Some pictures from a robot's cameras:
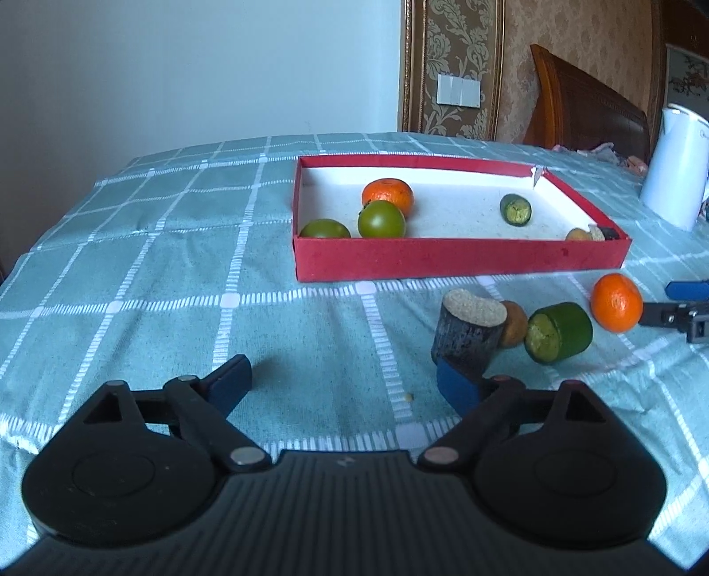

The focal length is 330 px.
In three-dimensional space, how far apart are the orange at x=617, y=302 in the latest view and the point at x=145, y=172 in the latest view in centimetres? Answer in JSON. {"result_cm": 59.2}
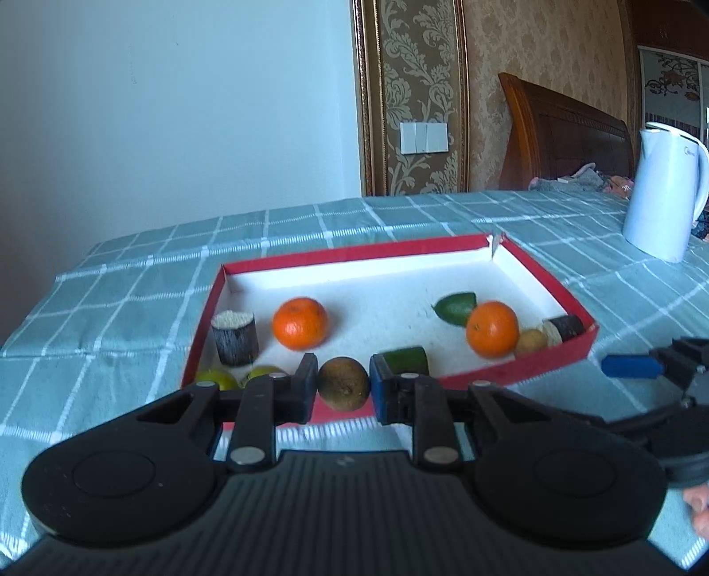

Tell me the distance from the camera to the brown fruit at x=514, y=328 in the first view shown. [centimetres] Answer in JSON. {"result_cm": 16.5}
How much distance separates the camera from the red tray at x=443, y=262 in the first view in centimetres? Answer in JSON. {"result_cm": 21.8}
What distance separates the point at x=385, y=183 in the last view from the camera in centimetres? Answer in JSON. {"result_cm": 87.0}
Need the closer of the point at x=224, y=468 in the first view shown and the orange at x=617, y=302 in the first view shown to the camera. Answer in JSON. {"result": "point at x=224, y=468 in the first view shown"}
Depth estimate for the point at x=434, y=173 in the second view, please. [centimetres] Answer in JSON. {"result_cm": 94.3}
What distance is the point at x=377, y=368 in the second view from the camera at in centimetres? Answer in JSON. {"result_cm": 12.2}
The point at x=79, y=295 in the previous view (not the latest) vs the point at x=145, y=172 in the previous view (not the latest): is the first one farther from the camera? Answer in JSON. {"result": false}
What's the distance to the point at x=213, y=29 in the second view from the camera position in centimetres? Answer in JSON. {"result_cm": 57.1}
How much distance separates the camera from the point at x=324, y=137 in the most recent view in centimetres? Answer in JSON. {"result_cm": 82.5}
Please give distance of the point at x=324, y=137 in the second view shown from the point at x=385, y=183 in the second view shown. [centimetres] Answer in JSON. {"result_cm": 20.7}
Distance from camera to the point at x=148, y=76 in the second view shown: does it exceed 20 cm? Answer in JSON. {"result": true}
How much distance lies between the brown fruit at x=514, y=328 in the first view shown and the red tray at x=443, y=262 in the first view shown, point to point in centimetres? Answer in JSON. {"result_cm": 7.1}
